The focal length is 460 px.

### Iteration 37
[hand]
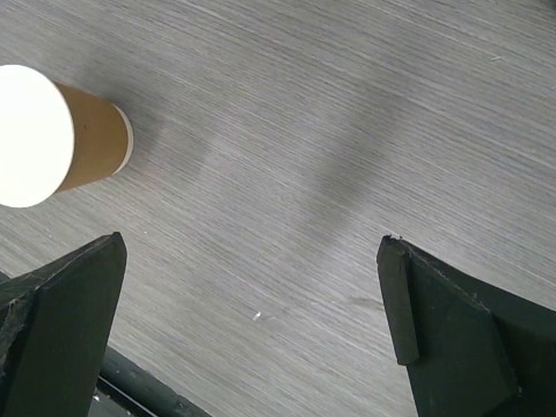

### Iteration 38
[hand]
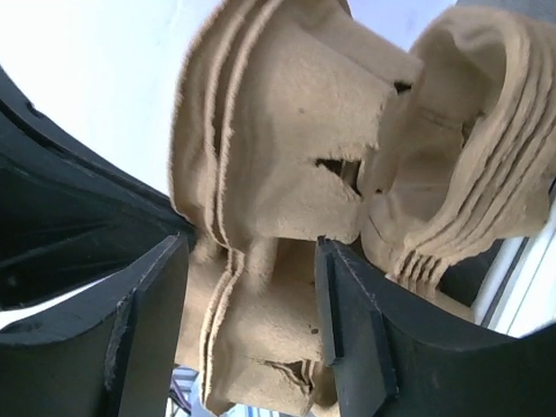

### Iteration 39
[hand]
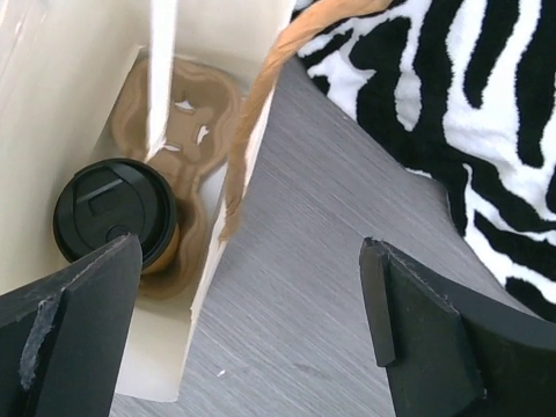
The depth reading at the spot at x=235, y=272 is 0.437 m.
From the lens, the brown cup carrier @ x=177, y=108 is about 0.410 m away.
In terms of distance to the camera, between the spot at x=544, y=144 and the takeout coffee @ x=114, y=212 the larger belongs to the spot at x=544, y=144.
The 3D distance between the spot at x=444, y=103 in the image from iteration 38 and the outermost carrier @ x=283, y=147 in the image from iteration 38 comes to 0.078 m.
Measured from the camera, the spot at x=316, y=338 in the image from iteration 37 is 0.338 m away.
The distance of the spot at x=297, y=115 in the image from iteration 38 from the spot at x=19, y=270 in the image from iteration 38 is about 0.121 m.
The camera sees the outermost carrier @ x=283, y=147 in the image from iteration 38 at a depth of 0.157 m.
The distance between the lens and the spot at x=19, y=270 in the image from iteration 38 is 0.170 m.
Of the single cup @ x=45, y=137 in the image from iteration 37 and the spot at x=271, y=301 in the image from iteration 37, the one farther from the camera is the spot at x=271, y=301 in the image from iteration 37.
